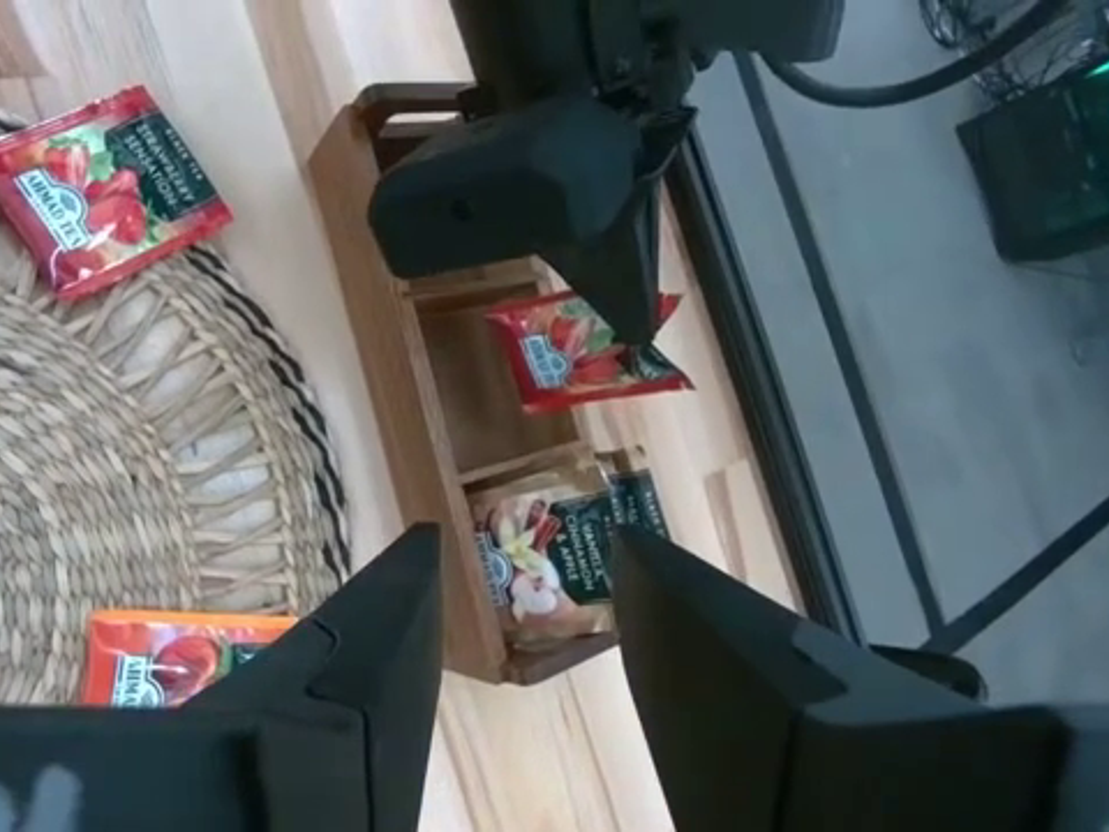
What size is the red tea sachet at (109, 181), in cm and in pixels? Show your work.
Actual size ≈ 7.2 cm
Edge pixels: (16, 229), (183, 144)
Size in pixels = √((183 - 16)² + (229 - 144)²) = 187 px
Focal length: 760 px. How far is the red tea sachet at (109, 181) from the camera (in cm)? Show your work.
Distance from the camera = focal length · actual size / size in pixels = 760 · 7.2 / 187 = 29.3 cm
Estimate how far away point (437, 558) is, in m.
0.10
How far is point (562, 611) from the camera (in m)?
0.30
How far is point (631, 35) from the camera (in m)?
0.21
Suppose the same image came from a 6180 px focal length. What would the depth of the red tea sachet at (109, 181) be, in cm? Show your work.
Distance from the camera = focal length · actual size / size in pixels = 6180 · 7.2 / 187 = 237.9 cm
